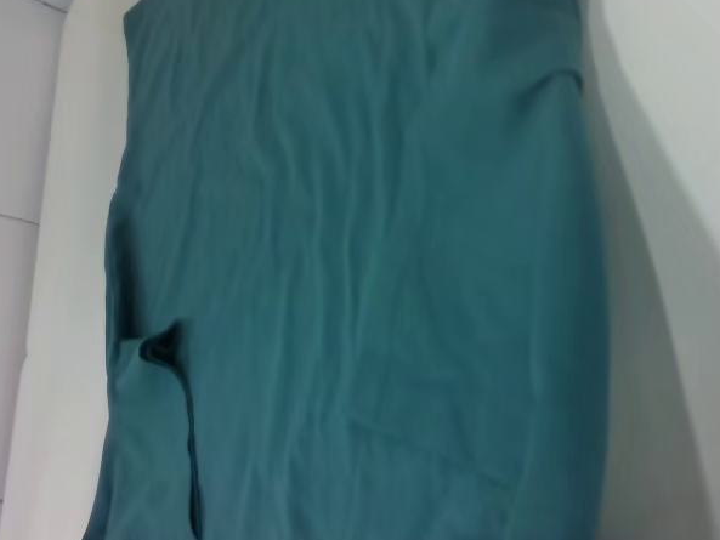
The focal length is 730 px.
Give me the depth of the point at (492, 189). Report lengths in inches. 11.0 inches
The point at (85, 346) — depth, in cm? 72.7 centimeters
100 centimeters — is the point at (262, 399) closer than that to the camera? yes
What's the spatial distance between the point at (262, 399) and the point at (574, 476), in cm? 21.2 centimeters
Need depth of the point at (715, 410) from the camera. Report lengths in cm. 19.9 centimeters
